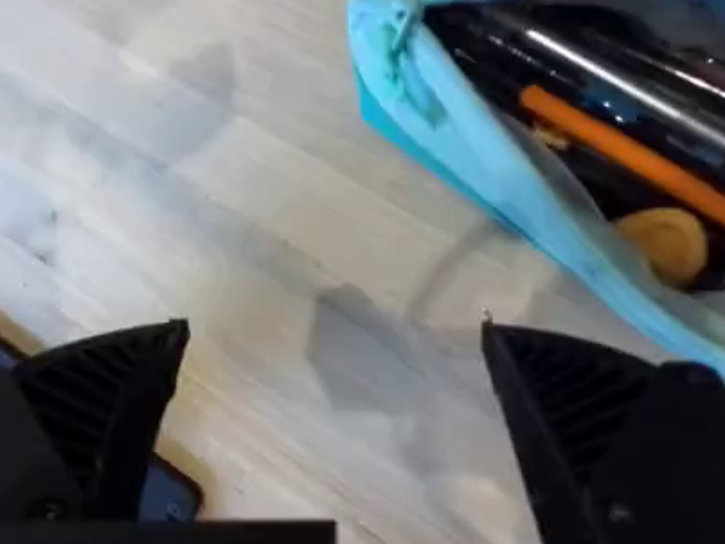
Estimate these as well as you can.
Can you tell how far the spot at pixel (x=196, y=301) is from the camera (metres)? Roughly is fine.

0.37 m

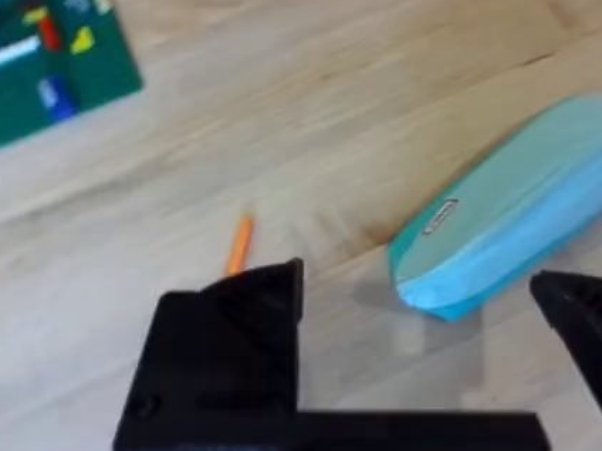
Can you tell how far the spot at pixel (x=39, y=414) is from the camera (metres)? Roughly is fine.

0.38 m

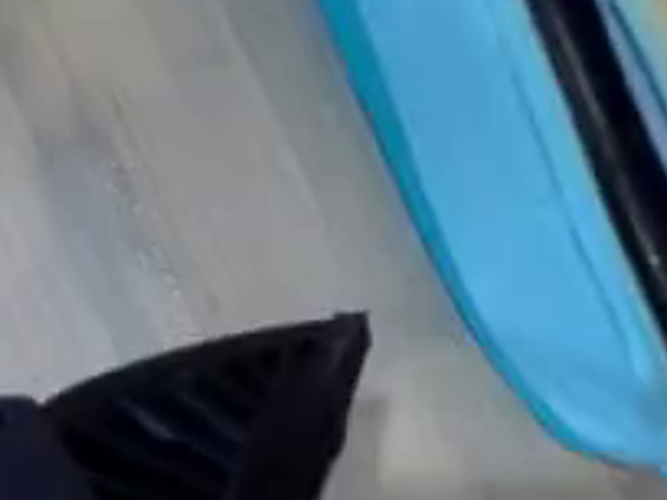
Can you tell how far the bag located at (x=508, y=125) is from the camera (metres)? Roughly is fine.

0.30 m

